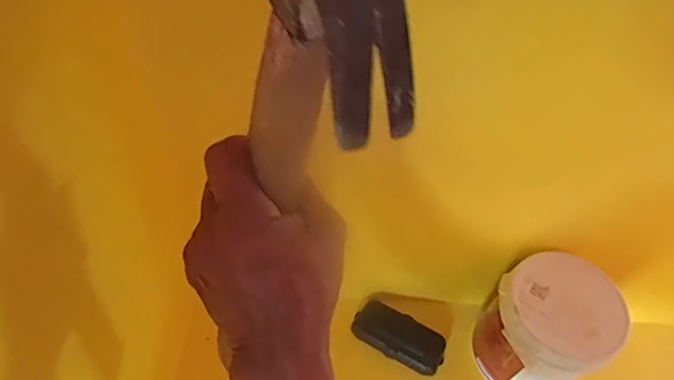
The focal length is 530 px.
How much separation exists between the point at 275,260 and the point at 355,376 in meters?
0.380

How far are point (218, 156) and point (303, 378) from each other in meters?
0.125

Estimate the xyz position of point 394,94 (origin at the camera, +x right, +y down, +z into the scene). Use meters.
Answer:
(0.019, -0.031, 0.178)

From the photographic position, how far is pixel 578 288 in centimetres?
52.8

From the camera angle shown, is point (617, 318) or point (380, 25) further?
point (617, 318)

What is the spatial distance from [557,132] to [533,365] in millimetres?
219

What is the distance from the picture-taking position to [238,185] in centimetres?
25.7

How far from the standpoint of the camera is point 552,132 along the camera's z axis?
0.453 m

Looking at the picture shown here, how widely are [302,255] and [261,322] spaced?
40 mm

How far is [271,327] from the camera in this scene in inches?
10.67

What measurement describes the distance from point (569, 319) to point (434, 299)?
7.03 inches

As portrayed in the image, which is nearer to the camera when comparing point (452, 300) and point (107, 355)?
point (107, 355)

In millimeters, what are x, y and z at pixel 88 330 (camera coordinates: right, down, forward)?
(-178, 101, 372)

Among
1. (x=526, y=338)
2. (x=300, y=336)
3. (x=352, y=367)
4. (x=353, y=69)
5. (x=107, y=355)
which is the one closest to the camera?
(x=353, y=69)

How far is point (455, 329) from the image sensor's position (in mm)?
649

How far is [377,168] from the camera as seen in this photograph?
18.82 inches

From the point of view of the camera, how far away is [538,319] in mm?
506

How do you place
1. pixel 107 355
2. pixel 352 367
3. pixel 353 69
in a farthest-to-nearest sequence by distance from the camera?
pixel 352 367 > pixel 107 355 > pixel 353 69

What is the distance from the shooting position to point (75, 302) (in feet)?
1.137

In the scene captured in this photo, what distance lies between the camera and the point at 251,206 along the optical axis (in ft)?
0.841

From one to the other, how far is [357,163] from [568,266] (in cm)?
24.7

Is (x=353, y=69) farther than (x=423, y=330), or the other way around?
(x=423, y=330)

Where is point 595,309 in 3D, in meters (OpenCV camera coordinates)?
(0.248, 0.116, 0.517)
